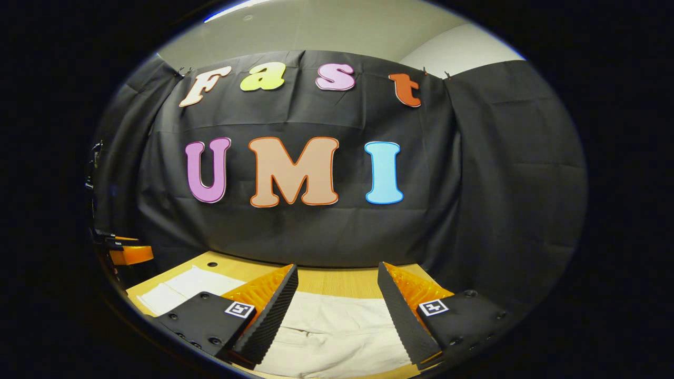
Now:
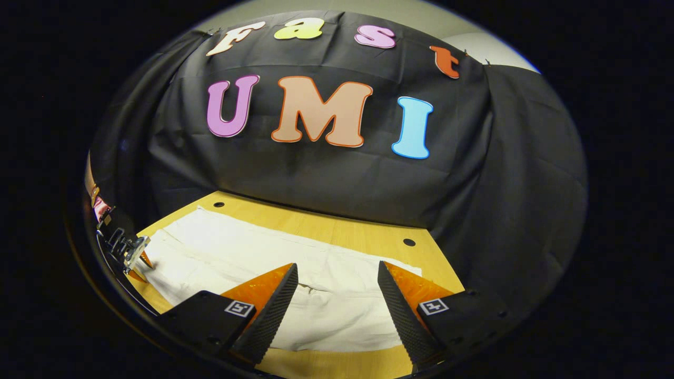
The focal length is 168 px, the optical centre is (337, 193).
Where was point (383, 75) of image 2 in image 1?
[346, 123]
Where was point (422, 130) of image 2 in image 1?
[393, 173]
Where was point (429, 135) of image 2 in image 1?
[401, 176]
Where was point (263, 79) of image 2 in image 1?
[234, 142]
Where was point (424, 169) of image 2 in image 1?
[401, 211]
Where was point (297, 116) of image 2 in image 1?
[272, 180]
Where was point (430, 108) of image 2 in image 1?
[397, 148]
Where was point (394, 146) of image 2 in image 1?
[368, 196]
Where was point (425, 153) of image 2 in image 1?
[400, 196]
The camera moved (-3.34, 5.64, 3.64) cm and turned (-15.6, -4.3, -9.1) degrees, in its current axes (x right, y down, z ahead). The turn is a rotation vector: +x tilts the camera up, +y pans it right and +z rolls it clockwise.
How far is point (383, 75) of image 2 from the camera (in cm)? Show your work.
In image 1: (346, 123)
Lens distortion: too large to triangulate
Depth by eye ≈ 46.6 cm
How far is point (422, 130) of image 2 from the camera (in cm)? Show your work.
In image 1: (393, 173)
Lens distortion: too large to triangulate
Depth by eye ≈ 54.2 cm
